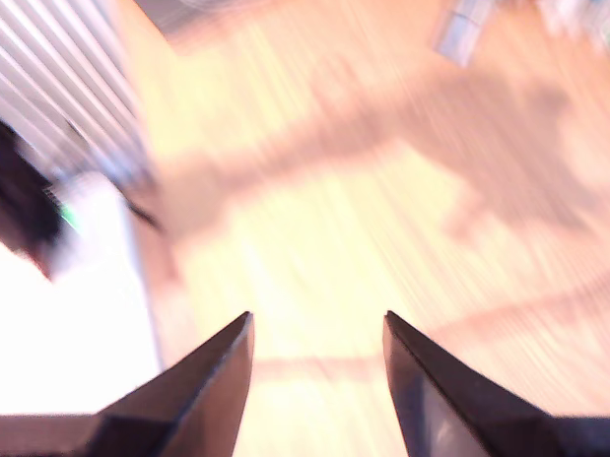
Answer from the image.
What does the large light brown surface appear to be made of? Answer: It appears to be made of wood or a wood-like material.
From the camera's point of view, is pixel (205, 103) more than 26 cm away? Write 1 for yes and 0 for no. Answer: 1
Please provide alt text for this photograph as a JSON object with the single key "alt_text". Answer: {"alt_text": "Blurry, overexposed view past two dark gripper fingers toward a light brown surface crossed by shadows, with a bright white area at the left."}
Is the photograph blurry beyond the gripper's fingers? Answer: Yes, it is blurry.
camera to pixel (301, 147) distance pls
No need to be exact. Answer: Around 47 cm.
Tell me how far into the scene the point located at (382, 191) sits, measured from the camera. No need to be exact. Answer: Around 43 cm.
